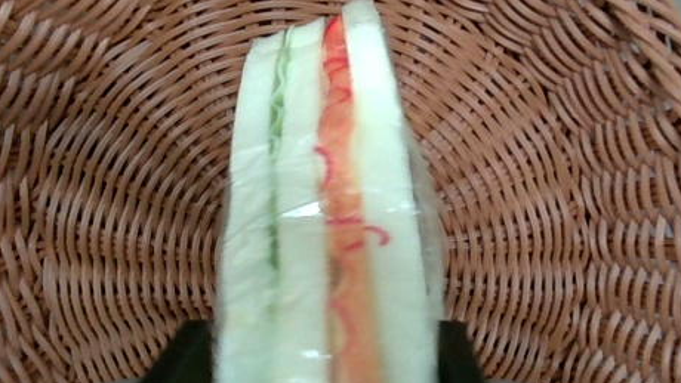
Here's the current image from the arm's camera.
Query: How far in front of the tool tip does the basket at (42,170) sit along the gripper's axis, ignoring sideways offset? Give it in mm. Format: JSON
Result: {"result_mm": 67}
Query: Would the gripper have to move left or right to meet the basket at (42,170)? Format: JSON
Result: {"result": "left"}
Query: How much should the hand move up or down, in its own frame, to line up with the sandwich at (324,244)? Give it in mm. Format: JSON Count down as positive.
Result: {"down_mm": -36}
